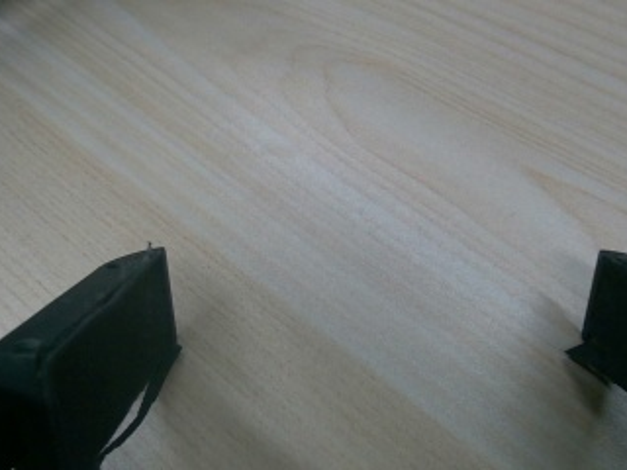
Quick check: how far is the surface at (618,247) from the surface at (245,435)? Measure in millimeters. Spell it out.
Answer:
one hundred nine millimetres
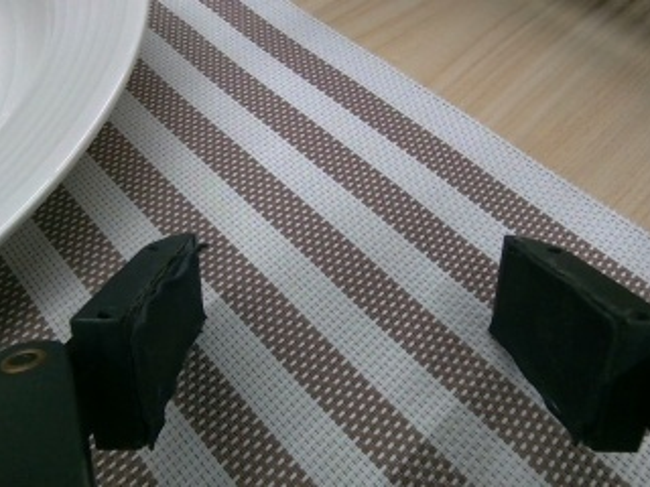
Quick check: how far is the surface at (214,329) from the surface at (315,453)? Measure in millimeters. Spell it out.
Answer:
thirty-five millimetres
